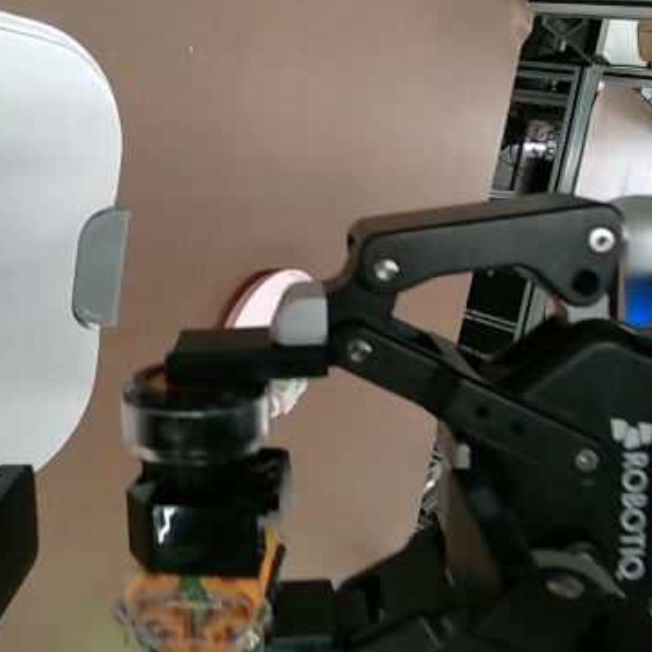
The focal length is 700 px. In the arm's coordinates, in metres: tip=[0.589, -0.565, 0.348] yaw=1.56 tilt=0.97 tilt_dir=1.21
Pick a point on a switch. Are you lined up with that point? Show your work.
Switch: pixel (208, 496)
Spot straight below the gripper: (225, 497)
Error right in the image ≈ -0.001 m
Error up in the image ≈ -0.001 m
Image right, in the arm's axes = (cos(yaw), sin(yaw)) = (cos(1.56), sin(1.56)) = (0.011, 1.000)
Image up, in the arm's axes = (-sin(yaw), cos(yaw)) = (-1.000, 0.011)
Move = error right × image right + error up × image up = -0.001 × (0.011, 1.000) + (-0.001) × (-1.000, 0.011) = (0.001, -0.001) m
Goal = tip + move = (0.589, -0.565) + (0.001, -0.001) = (0.590, -0.566) m
Length of the move = √(0.001² + (-0.001)²) = 0.001 m
Lined up (within 0.02 m)? 0.001 < 0.02, so yes
